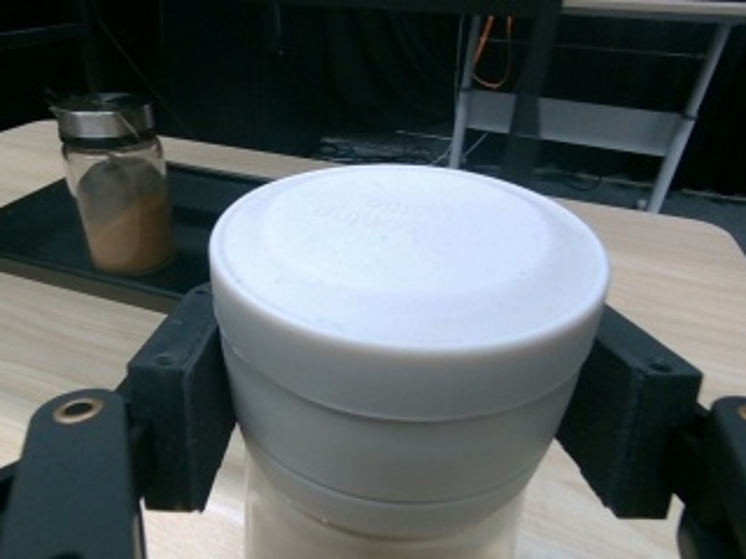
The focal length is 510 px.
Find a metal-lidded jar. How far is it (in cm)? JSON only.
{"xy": [113, 147], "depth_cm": 29.6}
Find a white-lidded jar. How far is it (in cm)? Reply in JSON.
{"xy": [411, 278], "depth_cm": 6.5}
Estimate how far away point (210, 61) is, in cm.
178.8
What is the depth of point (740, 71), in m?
1.612
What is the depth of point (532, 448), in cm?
7.0
